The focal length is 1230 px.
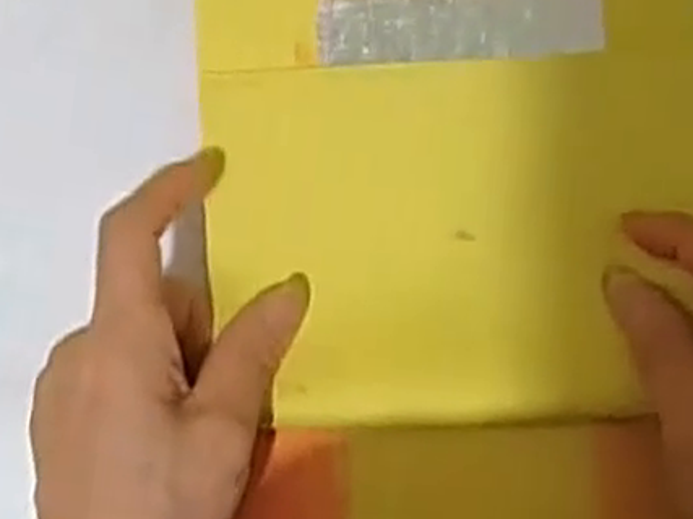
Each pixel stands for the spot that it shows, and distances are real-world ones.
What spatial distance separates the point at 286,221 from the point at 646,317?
114 mm

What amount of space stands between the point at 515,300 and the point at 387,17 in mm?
100

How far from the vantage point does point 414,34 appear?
397 millimetres

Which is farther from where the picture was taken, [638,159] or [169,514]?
[638,159]

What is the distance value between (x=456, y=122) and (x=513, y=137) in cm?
1.8

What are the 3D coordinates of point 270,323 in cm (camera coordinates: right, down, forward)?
(-2.3, 1.9, 37.3)

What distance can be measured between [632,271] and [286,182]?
0.110 metres

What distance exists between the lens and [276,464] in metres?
0.383

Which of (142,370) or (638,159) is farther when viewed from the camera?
(638,159)

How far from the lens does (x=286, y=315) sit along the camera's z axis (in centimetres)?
37.8

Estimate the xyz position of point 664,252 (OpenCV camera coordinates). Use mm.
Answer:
(94, -2, 370)

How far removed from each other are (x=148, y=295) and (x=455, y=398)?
99 millimetres

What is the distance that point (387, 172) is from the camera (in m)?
0.393

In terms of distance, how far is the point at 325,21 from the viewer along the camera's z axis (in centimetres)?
39.7

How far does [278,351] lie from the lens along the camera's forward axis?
37.3cm

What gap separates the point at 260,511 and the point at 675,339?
0.135 metres

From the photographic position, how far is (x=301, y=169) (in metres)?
0.394

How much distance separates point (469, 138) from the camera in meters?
0.393

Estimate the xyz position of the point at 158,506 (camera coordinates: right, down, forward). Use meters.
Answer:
(-0.051, 0.067, 0.332)

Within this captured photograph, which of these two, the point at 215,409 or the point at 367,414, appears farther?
the point at 367,414

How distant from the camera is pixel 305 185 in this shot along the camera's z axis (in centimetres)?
39.3
